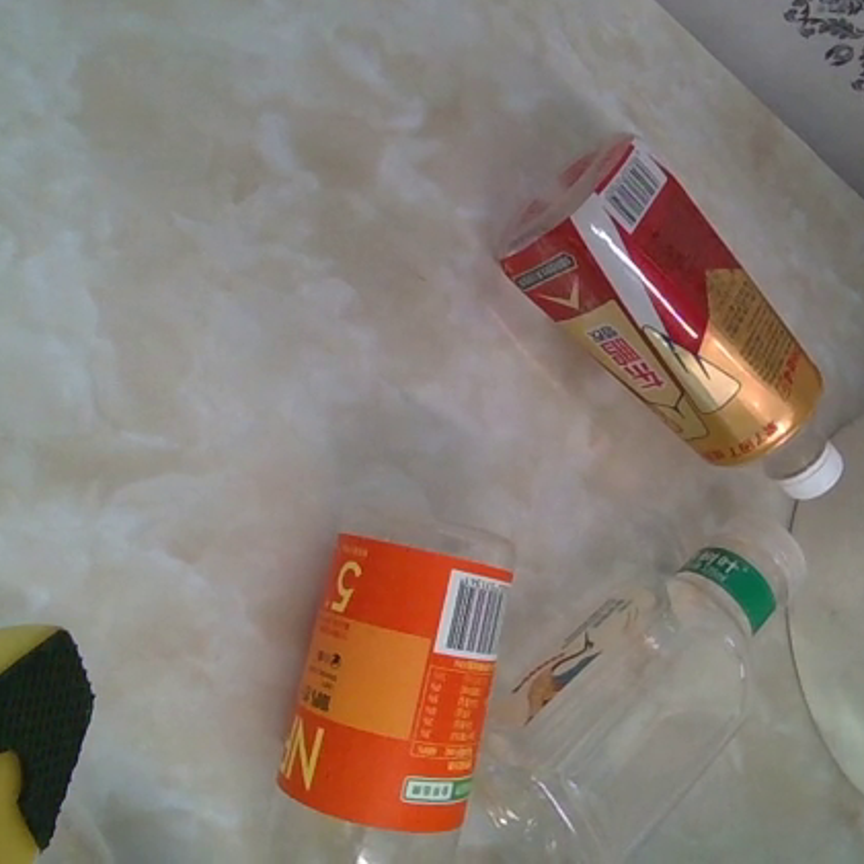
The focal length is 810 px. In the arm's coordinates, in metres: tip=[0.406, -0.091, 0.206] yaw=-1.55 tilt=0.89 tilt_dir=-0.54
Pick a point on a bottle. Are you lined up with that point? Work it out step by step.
Bottle: pixel (622, 715)
Where the gripper would land if lowered vertically: (142, 620)
Error right in the picture ≈ 0.147 m
Error up in the picture ≈ -0.032 m
Picture right, in the arm's axes = (cos(yaw), sin(yaw)) = (cos(-1.55), sin(-1.55)) = (0.021, -1.000)
Picture up, in the arm's axes = (-sin(yaw), cos(yaw)) = (1.000, 0.021)
Move = error right × picture right + error up × picture up = 0.147 × (0.021, -1.000) + (-0.032) × (1.000, 0.021) = (-0.029, -0.148) m
Target = tip + move = (0.406, -0.091) + (-0.029, -0.148) = (0.377, -0.239) m
Distance to move = √((-0.029)² + (-0.148)²) = 0.151 m
Lined up (within 0.02 m)? 0.151 ≥ 0.02, so no
